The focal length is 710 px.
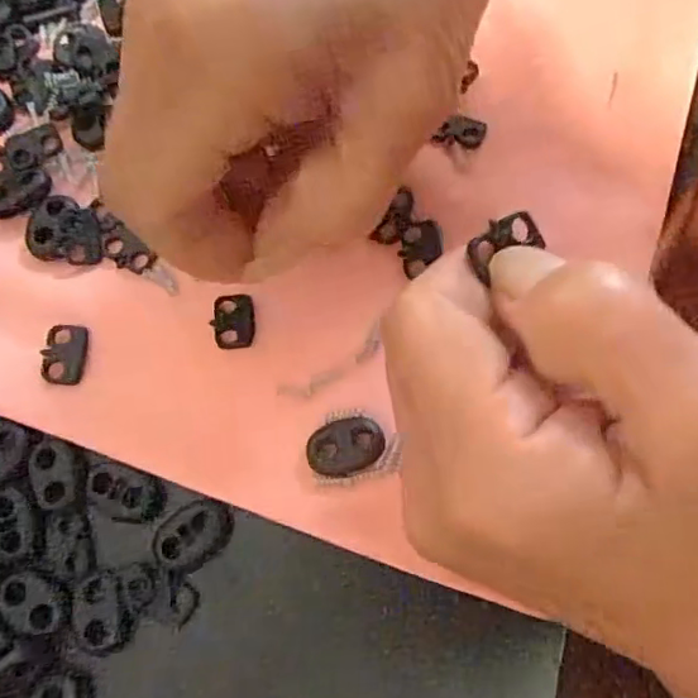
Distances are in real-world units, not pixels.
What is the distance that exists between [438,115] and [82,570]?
153mm

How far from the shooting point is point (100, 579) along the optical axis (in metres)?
0.197

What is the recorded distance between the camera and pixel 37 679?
18.8 centimetres

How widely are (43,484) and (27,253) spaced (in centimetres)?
7.3

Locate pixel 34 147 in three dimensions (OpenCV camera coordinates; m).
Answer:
(-0.105, -0.067, 0.235)

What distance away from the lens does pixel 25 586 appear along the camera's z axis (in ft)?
0.645

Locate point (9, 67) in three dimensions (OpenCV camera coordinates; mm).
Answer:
(-114, -94, 236)

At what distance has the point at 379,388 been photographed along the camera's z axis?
20.5 cm

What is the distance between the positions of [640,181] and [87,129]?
17.7 centimetres

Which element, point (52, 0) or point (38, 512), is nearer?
point (38, 512)

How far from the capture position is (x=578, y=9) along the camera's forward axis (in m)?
0.233

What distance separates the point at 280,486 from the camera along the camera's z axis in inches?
7.71

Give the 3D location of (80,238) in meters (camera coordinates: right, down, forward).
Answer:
(-0.085, -0.035, 0.224)

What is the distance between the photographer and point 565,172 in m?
0.217

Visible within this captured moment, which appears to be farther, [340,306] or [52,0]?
[52,0]

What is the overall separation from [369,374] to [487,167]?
74mm

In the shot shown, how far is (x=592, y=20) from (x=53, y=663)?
0.833ft

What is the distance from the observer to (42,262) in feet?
0.730

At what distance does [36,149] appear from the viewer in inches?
9.24

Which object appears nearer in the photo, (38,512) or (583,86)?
(38,512)
